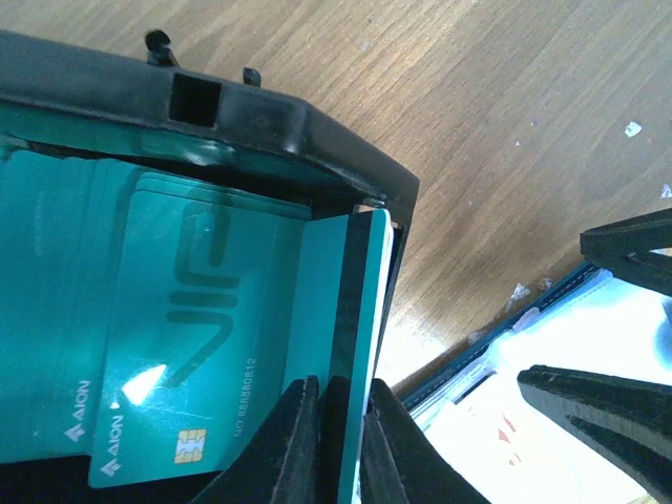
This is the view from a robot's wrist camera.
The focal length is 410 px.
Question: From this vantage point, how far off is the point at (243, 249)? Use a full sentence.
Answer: The camera depth at the point at (243, 249) is 0.116m.

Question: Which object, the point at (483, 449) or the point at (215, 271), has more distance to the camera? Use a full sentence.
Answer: Comparing the point at (215, 271) and the point at (483, 449), the more distant object is the point at (483, 449).

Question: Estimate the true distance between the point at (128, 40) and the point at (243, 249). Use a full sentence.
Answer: Measured in 3D, the distance from the point at (128, 40) to the point at (243, 249) is 0.077m.

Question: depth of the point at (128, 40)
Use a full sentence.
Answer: The camera is separated from the point at (128, 40) by 0.128m.

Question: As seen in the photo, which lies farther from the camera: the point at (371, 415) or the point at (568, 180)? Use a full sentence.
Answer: Comparing the point at (371, 415) with the point at (568, 180), the object at greater depth is the point at (568, 180).

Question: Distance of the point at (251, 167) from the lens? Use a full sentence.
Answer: Measured from the camera, the point at (251, 167) is 0.088m away.

